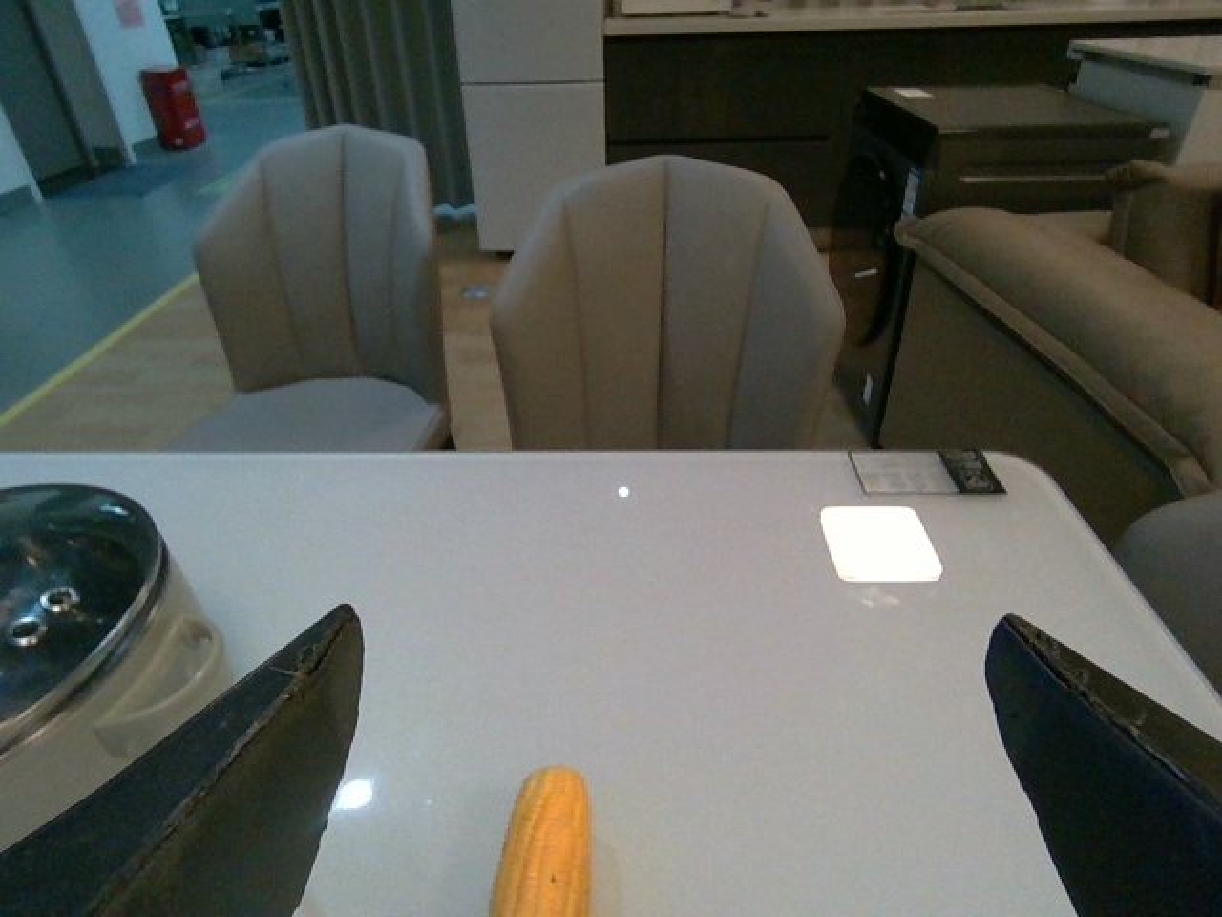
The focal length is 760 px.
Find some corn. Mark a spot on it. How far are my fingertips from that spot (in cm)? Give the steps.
Where the fingertips would meet: at (671, 638), depth ≈ 10.0 cm
Corn: at (545, 841), depth ≈ 37.4 cm
Ahead = object depth - fingertip depth = 37.4 - 10.0 = 27.4 cm
Right of the fingertips ≈ -4.1 cm
Down from the fingertips ≈ 16.2 cm
Distance = √(ahead² + right² + down²) = √(27.4² + (-4.1)² + 16.2²) = 32.1 cm
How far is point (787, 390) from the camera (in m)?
1.047
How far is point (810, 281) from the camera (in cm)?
99.2
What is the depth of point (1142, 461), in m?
1.058
